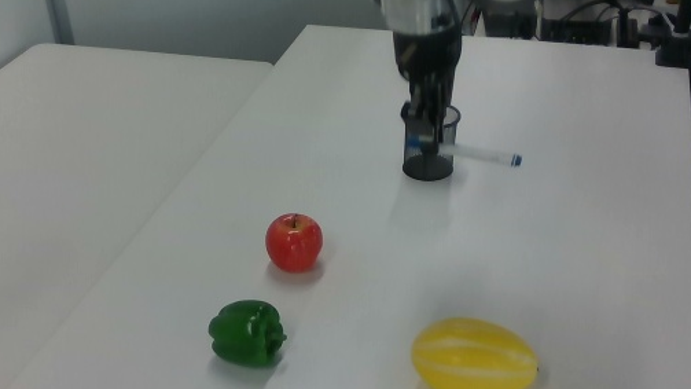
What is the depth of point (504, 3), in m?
0.799
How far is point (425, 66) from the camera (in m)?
0.954
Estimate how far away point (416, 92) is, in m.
0.980
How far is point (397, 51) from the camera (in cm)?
96.8
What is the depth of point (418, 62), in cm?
95.4
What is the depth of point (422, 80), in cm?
96.7
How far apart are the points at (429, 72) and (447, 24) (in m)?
0.067
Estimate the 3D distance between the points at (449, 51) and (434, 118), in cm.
9.2
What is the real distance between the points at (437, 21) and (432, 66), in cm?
5.8
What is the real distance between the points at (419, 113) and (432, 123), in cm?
5.6
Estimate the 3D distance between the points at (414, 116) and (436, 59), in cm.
6.8
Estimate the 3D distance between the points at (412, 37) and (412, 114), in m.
0.087
